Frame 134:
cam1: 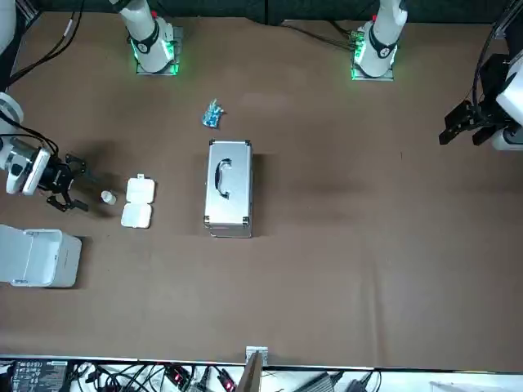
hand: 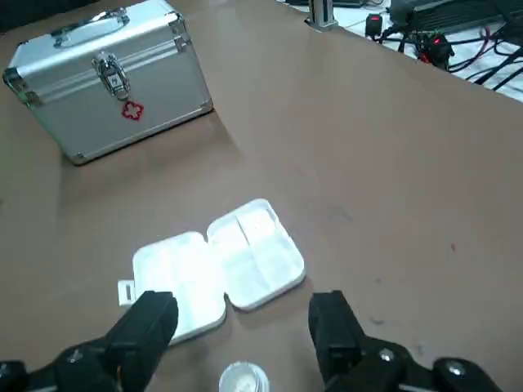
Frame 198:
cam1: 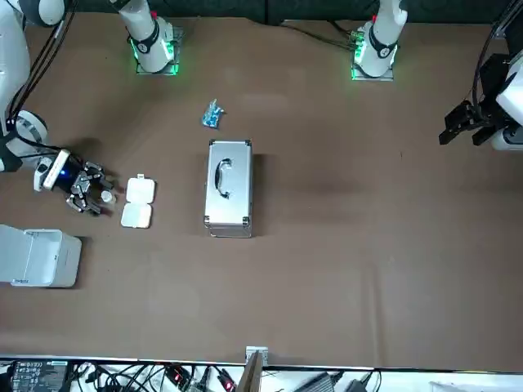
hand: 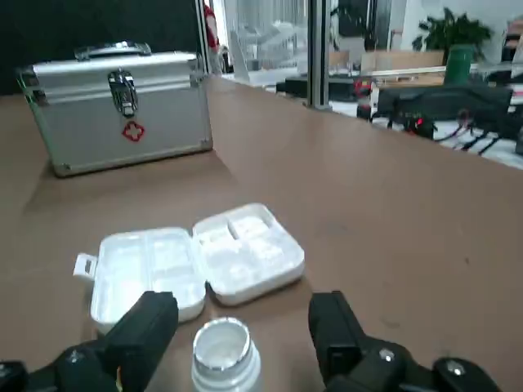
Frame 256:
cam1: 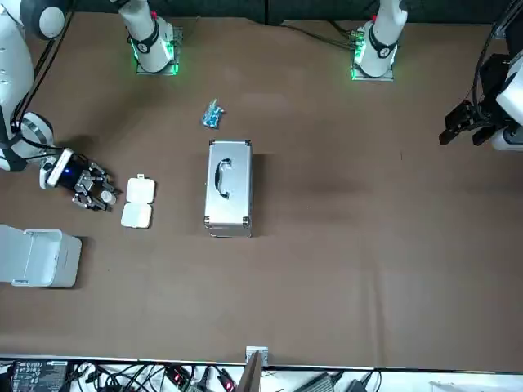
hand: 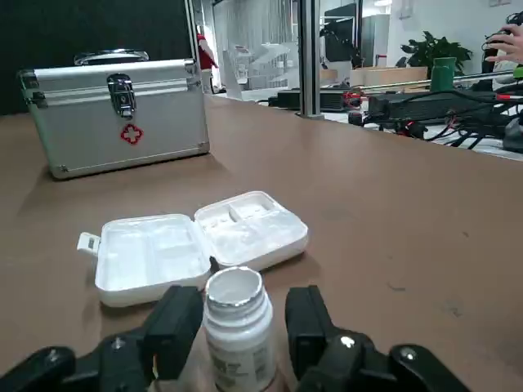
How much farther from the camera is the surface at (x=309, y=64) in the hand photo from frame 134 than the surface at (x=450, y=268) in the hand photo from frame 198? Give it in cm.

34.5 cm

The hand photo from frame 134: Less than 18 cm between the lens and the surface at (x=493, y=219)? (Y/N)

N

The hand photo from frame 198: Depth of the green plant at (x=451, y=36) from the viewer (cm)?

313.6 cm

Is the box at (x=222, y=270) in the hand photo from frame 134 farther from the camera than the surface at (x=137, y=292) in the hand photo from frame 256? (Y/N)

Y

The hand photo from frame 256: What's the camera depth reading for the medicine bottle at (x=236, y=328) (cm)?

13.4 cm

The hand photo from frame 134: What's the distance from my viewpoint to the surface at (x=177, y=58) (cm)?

46.6 cm

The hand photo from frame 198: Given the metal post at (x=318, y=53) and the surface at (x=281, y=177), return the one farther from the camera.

the metal post at (x=318, y=53)

